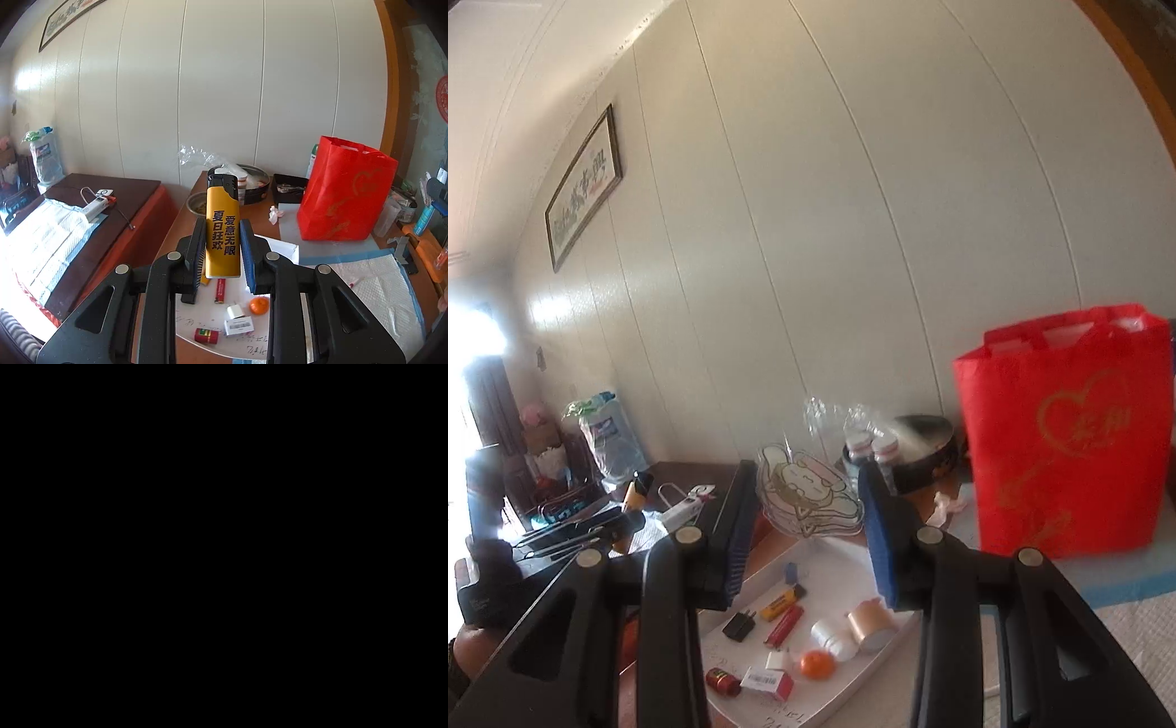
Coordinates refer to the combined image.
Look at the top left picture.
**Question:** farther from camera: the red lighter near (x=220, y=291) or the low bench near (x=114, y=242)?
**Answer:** the low bench

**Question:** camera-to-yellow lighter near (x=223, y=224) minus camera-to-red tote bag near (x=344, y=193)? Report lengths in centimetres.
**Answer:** -25.1 centimetres

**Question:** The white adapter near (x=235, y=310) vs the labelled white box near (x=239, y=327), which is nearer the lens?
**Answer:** the labelled white box

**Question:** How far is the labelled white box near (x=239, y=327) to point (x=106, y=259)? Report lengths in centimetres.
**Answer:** 46.1 centimetres

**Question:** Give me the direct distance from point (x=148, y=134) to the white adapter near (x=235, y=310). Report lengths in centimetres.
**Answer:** 87.3 centimetres

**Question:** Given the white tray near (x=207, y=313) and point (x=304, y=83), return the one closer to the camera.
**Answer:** the white tray near (x=207, y=313)

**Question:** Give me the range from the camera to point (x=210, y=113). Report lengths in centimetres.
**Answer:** 76.6 centimetres

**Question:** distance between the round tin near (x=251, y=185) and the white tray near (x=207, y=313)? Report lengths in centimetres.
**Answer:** 48.0 centimetres

